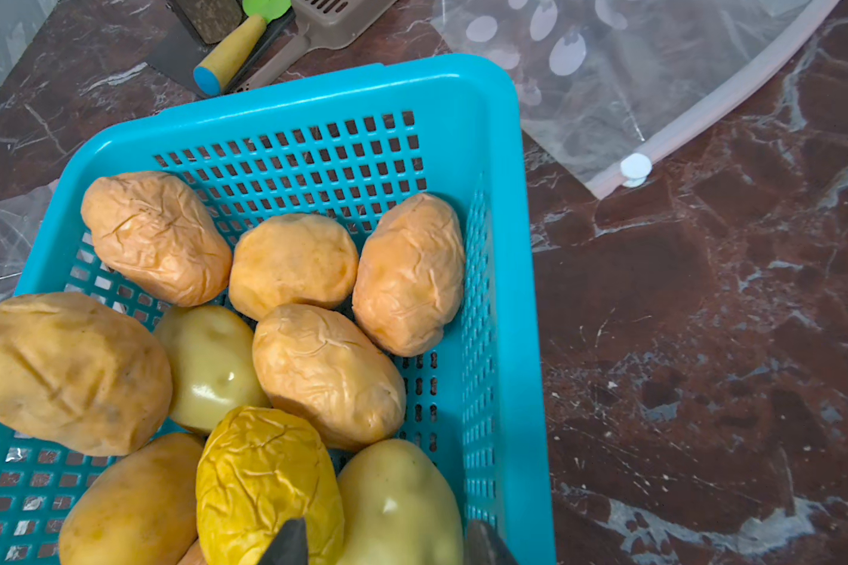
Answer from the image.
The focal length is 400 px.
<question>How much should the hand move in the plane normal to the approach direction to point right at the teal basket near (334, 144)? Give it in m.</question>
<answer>0.030 meters to the left and 0.063 meters up</answer>
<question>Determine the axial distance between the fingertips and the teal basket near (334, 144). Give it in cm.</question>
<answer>18.3 centimeters</answer>
